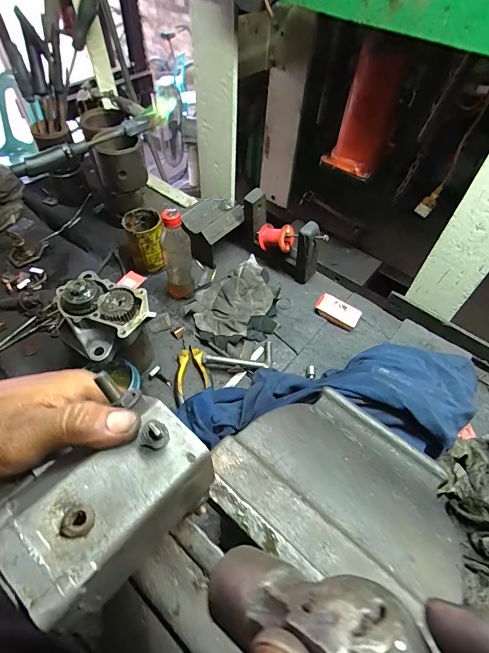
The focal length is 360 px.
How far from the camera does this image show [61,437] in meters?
0.192

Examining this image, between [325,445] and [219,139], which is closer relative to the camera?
[325,445]

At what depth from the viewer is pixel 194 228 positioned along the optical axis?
0.756 meters

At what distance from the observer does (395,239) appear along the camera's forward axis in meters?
1.806

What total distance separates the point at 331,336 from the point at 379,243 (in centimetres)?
132.9

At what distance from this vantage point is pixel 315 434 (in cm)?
32.1

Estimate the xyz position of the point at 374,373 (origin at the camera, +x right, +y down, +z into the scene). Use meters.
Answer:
(0.158, 0.056, 0.433)

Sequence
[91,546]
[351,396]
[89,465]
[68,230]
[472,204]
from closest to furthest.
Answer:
[91,546] → [89,465] → [351,396] → [472,204] → [68,230]

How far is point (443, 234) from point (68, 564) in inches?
29.49

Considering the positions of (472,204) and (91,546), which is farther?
(472,204)

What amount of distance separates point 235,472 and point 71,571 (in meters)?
0.129

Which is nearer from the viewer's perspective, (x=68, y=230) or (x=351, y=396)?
(x=351, y=396)

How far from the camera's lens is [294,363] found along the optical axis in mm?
654

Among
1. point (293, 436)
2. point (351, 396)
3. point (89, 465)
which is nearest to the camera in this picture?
point (89, 465)

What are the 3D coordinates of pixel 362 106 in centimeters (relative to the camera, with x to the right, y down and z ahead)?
(25.5, -47.3, 77.0)

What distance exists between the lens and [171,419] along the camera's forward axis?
21.5 centimetres

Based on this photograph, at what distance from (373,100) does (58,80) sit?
2.193ft

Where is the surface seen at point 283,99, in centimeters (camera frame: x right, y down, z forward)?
(11.6, -67.6, 106.5)

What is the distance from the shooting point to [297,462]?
0.289 m

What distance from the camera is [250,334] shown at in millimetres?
681

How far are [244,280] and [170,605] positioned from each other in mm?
532

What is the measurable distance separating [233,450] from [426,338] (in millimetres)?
357

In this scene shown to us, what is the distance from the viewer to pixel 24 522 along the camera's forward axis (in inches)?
6.87
